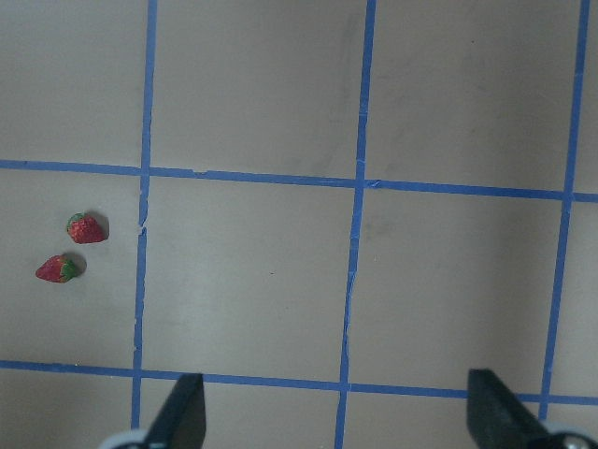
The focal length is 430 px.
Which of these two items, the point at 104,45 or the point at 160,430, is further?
the point at 104,45

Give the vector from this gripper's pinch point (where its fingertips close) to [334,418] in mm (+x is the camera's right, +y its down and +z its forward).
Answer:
(27, 168, 348)

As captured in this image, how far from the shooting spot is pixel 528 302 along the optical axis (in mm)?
497

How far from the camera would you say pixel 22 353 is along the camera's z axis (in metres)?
0.51

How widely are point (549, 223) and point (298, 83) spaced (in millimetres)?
324

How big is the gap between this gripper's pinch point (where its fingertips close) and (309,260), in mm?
336

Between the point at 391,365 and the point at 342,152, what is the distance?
0.25m

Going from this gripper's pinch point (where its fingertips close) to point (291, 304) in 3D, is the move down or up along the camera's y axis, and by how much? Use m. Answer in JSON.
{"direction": "down", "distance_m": 0.032}

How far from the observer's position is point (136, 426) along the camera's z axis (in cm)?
51.1

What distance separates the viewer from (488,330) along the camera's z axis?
19.66 inches

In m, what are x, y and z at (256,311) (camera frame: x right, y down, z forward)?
(-0.050, 0.099, 0.500)

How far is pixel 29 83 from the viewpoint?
0.48 meters

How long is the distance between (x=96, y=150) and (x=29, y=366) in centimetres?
26.6

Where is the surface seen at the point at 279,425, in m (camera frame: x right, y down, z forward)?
(-0.024, 0.234, 0.510)

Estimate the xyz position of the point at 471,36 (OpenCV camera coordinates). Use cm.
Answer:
(18.8, -20.8, 47.6)

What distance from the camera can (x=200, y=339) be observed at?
0.50 meters

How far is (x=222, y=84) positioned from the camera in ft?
1.58

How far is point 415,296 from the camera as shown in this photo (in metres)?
0.50

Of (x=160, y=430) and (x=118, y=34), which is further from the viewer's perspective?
(x=118, y=34)

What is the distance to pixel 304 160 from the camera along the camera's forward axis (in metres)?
0.49

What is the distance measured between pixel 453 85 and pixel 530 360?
0.33 m

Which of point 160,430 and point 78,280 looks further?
point 78,280

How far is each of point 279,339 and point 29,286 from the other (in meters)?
0.30

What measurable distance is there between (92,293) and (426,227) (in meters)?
0.39

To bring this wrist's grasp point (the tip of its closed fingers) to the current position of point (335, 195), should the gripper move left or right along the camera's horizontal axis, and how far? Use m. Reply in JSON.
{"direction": "right", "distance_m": 0.028}
